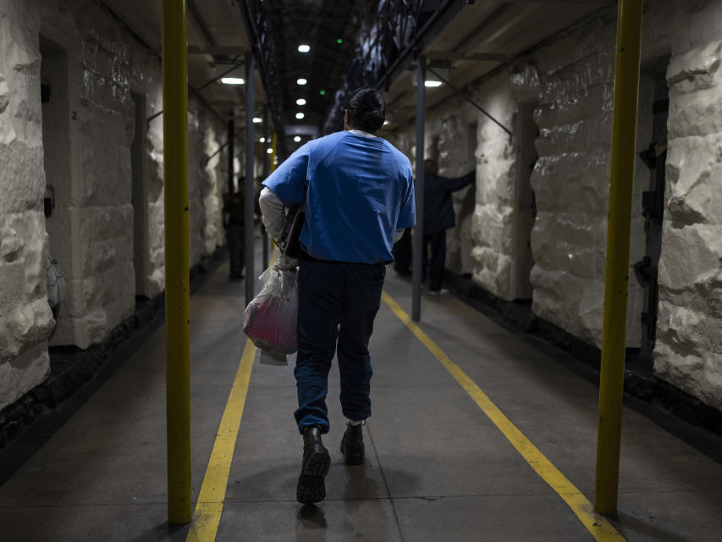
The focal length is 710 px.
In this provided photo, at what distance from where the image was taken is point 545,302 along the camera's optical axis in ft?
23.6

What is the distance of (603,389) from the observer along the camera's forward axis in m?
3.19

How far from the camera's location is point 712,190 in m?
4.31

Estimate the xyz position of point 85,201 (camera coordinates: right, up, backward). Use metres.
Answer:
(-2.19, 0.56, -5.61)

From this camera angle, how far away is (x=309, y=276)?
3510 mm

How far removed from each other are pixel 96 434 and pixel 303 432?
159cm

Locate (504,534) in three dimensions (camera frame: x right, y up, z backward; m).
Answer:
(0.61, -1.13, -3.04)

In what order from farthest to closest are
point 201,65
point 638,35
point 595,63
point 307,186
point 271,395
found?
point 201,65 → point 595,63 → point 271,395 → point 307,186 → point 638,35

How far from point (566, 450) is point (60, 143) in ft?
13.7

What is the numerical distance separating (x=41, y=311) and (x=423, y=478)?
8.80 ft

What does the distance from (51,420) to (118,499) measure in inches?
54.5

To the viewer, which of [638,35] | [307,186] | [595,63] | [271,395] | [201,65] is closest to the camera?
[638,35]

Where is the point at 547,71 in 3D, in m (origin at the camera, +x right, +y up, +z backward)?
(1.89, 2.02, -7.20)

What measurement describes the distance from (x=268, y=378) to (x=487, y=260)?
4.48 meters

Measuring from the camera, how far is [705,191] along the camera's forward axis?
4.39 m

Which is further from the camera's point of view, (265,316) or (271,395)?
(271,395)

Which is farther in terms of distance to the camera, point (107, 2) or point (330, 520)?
point (107, 2)

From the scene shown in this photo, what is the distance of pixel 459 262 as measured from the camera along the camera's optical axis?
11.0 m

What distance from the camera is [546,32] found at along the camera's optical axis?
691cm

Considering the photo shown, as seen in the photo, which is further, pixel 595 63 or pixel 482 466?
pixel 595 63

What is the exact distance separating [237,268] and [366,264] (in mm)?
8289

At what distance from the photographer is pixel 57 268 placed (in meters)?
5.20

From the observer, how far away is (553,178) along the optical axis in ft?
23.2
